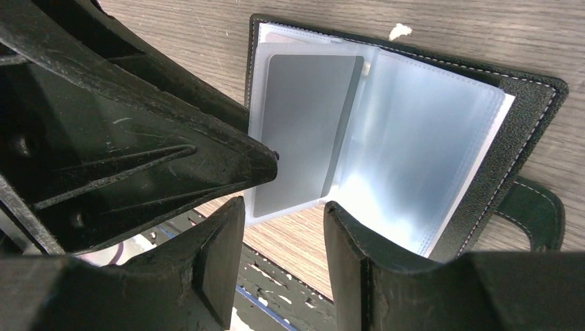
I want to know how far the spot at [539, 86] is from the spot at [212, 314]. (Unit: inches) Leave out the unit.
5.5
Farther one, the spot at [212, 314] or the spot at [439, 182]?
spot at [439, 182]
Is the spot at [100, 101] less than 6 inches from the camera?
yes
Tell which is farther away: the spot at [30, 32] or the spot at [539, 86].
spot at [539, 86]
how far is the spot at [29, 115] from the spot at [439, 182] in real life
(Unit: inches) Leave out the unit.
5.6
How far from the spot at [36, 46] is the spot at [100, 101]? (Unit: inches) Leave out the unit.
0.8
